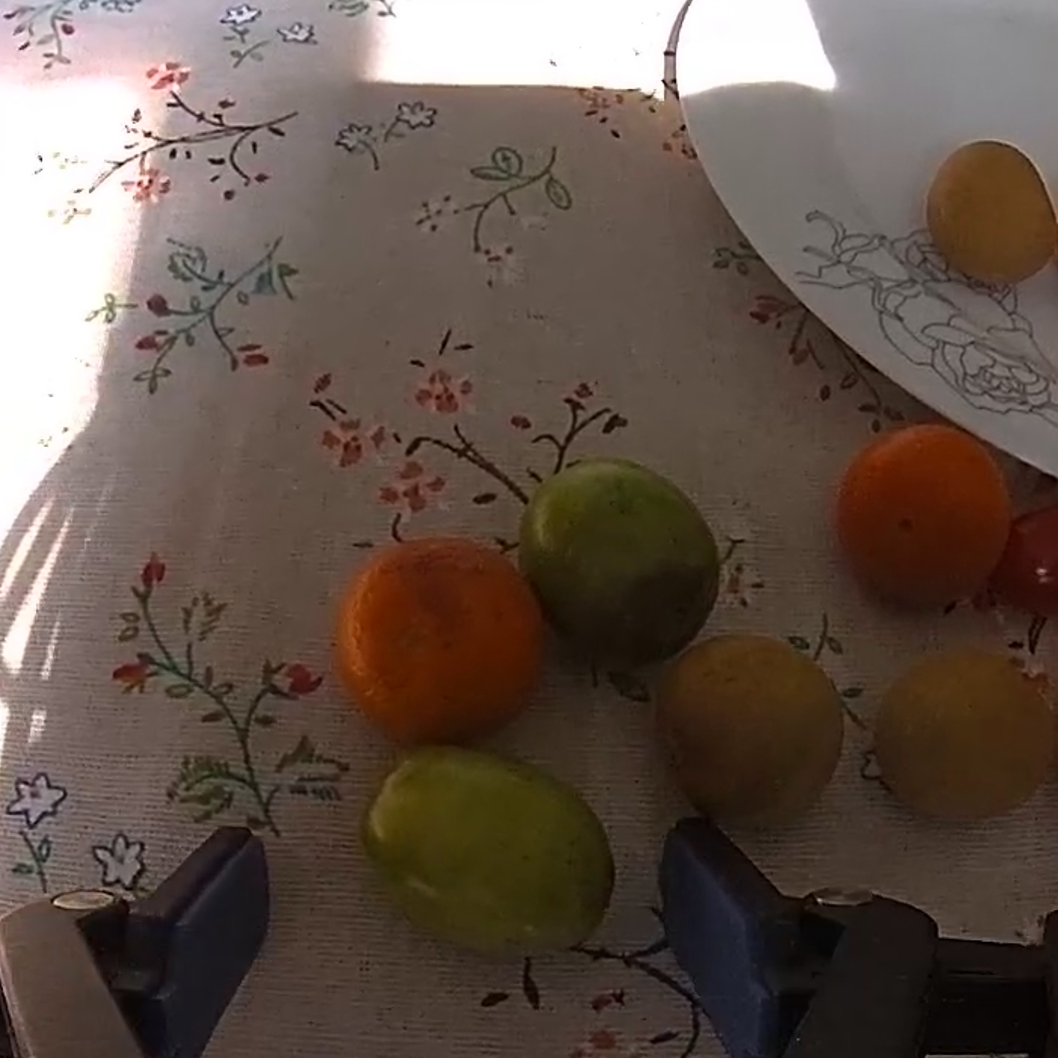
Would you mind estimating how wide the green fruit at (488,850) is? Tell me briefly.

Side to side, the width of the green fruit at (488,850) is about 3.5 cm.

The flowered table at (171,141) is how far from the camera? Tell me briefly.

The distance between the lens and the flowered table at (171,141) is 24.0 cm.

